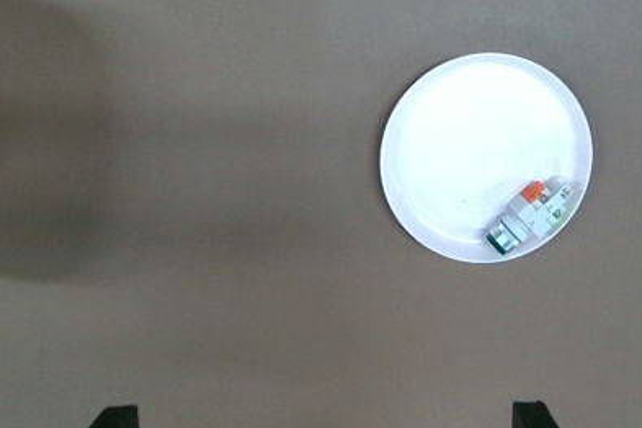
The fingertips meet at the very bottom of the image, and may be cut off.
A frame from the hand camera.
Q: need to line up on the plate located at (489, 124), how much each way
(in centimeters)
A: 12.1 cm to the right and 6.7 cm up
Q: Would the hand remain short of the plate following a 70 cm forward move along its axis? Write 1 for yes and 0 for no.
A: 0
